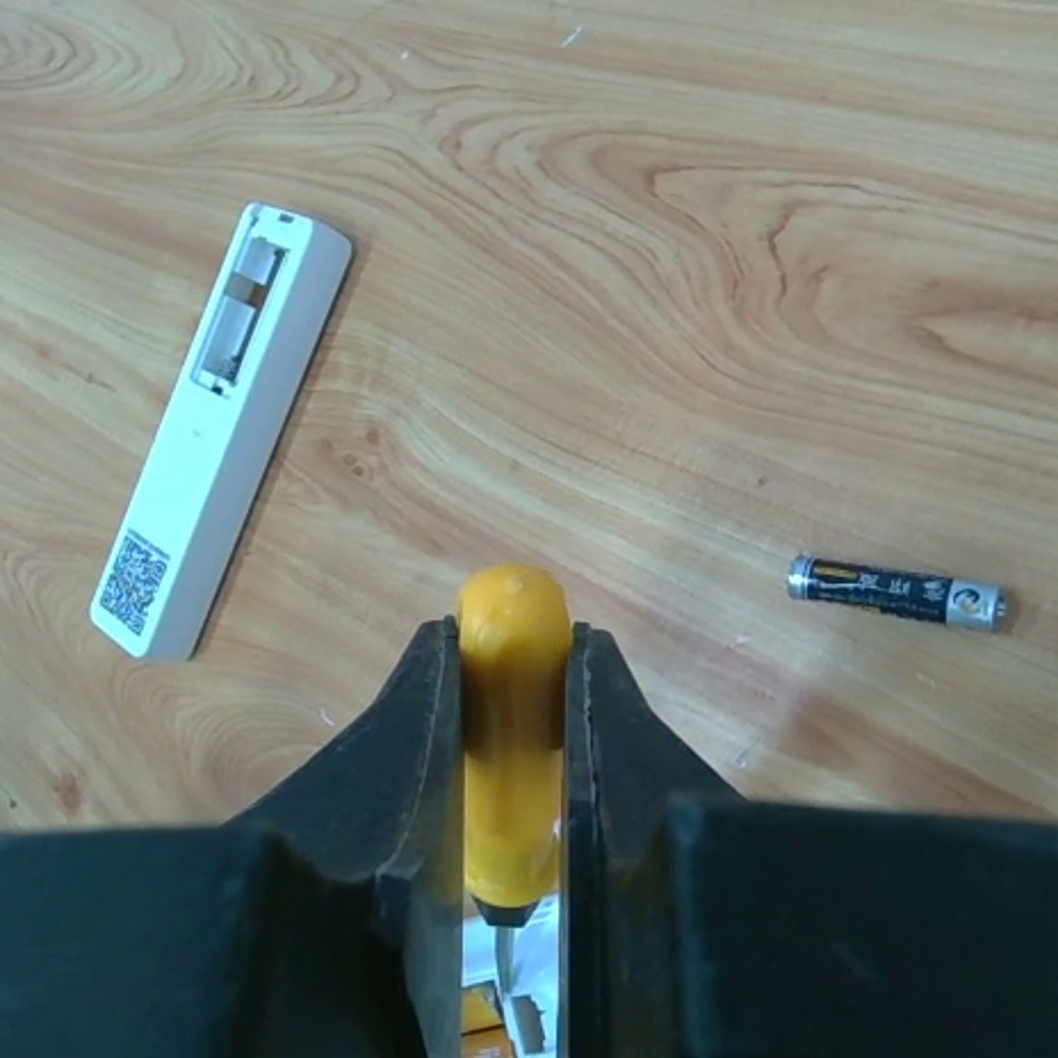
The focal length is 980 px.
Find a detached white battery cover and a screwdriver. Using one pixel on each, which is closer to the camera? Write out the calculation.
Detached white battery cover: at (222, 457), depth ≈ 30.4 cm
Screwdriver: at (511, 753), depth ≈ 13.5 cm
Depths: 13.5 < 30.4
Answer: screwdriver
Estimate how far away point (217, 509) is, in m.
0.310
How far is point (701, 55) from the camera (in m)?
0.256
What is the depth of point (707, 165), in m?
0.250
